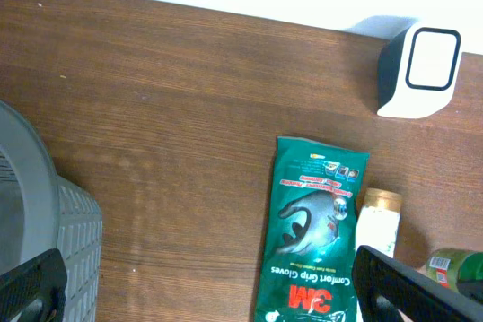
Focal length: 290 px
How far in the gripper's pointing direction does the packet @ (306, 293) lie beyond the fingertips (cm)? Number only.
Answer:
21.1
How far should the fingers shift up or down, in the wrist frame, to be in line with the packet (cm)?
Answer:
down 27.2
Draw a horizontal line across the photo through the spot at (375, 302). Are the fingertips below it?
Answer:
no
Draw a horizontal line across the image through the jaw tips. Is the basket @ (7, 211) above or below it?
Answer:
above
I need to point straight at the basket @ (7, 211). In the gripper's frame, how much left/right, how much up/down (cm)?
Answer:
left 27.9; down 16.4
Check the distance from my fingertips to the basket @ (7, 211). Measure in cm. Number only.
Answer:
41.2
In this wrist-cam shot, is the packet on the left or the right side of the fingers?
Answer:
right
